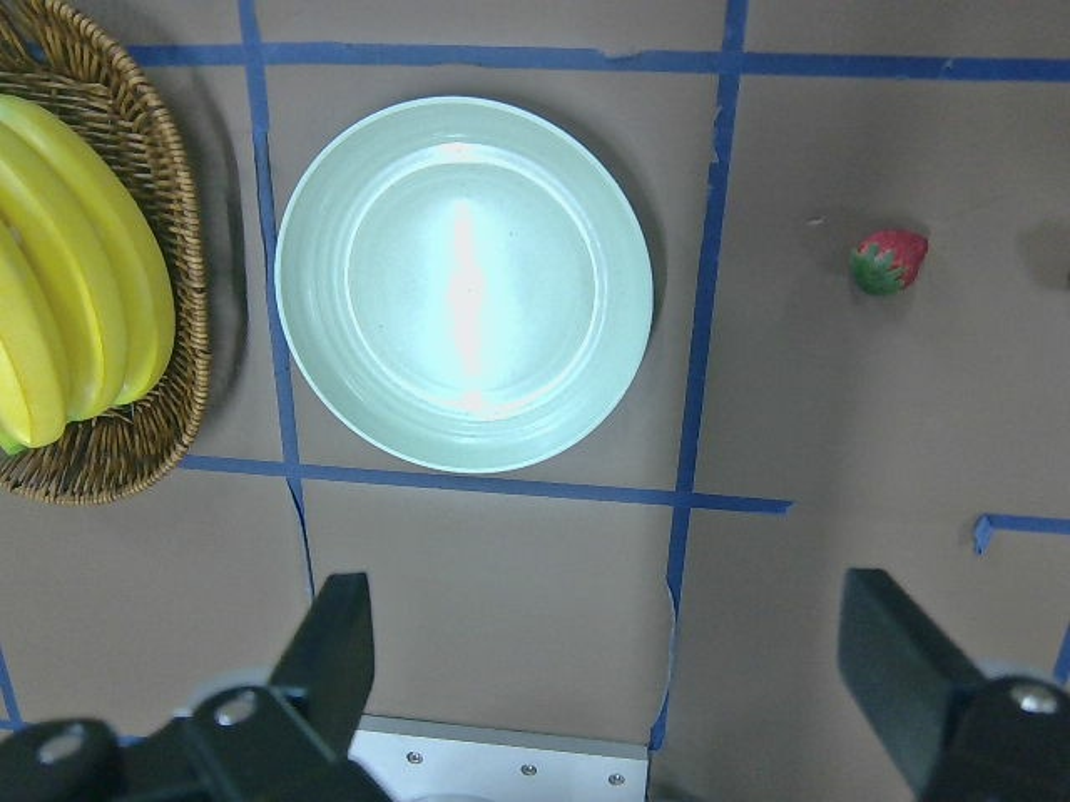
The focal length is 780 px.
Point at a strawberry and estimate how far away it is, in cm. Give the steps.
Position in the image: (886, 263)
Edges: (889, 229), (889, 293)
Size in the image = 293 - 229 = 64 px
True size ≈ 3.1 cm
Depth = focal length * true size / size in the image = 780 * 3.1 / 64 = 37.8 cm
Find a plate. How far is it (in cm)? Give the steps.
Position in the image: (465, 296)
Edges: (276, 284), (651, 284)
Size in the image = 651 - 276 = 375 px
True size ≈ 19.6 cm
Depth = focal length * true size / size in the image = 780 * 19.6 / 375 = 40.8 cm
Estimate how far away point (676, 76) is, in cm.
37.7
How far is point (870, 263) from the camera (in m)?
0.374
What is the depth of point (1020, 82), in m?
0.362
